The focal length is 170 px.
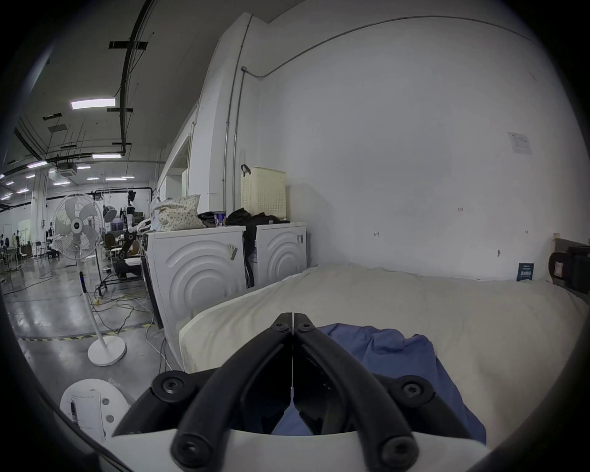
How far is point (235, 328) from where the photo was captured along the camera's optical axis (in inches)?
20.86

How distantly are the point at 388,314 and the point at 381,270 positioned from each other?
611 millimetres

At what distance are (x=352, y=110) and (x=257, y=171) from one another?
1.018 meters

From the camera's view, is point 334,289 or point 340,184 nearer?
point 334,289

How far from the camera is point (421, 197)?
100.5 centimetres

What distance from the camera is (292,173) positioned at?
5.780 ft

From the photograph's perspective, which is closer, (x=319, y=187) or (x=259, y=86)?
(x=319, y=187)

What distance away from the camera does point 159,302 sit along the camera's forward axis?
0.649 m

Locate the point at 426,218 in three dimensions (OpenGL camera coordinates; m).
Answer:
(0.919, 0.133, -0.996)

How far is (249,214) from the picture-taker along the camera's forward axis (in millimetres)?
1395

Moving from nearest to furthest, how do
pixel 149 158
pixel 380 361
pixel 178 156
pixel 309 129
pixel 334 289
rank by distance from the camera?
pixel 380 361 < pixel 334 289 < pixel 309 129 < pixel 178 156 < pixel 149 158

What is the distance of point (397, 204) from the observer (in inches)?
44.42

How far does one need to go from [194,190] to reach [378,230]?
218.3 centimetres

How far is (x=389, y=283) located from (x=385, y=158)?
91.7 cm

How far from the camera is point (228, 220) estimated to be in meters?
1.317

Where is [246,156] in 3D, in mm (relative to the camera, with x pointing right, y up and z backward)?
(-615, 1019, -2000)

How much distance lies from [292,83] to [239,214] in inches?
70.40

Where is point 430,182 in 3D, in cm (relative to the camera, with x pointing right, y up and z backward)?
(94.6, 38.0, -94.4)

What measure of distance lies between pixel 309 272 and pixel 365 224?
59.1 centimetres

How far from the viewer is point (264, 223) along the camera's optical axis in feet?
3.947

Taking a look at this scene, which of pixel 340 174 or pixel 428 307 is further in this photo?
pixel 340 174

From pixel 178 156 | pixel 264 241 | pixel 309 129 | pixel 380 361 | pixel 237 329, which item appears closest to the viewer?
pixel 380 361

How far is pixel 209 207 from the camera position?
5.617 ft
